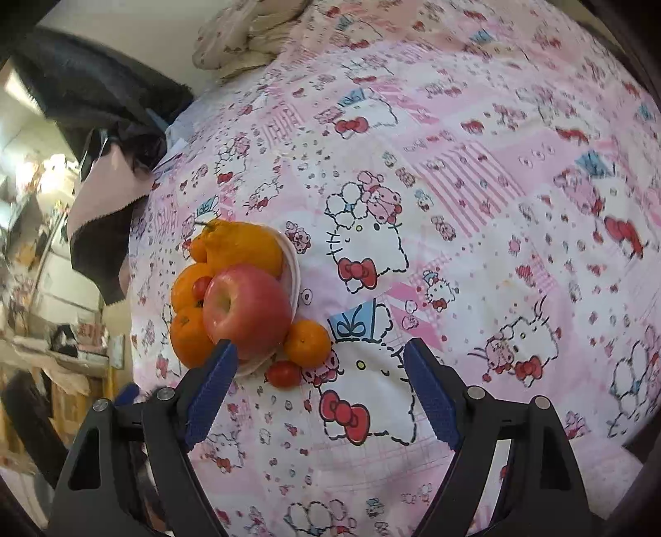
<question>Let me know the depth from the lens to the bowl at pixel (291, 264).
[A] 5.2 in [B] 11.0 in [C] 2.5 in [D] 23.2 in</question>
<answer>B</answer>
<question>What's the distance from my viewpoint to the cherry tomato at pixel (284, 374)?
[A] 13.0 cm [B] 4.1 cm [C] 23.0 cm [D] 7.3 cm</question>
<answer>C</answer>
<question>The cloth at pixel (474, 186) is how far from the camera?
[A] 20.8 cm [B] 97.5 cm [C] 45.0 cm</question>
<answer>A</answer>
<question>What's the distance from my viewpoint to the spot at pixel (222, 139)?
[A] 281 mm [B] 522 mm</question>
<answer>B</answer>
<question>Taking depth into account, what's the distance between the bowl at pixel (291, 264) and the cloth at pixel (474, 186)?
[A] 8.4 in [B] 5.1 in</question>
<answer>A</answer>
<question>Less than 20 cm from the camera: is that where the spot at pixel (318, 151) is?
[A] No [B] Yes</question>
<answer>A</answer>
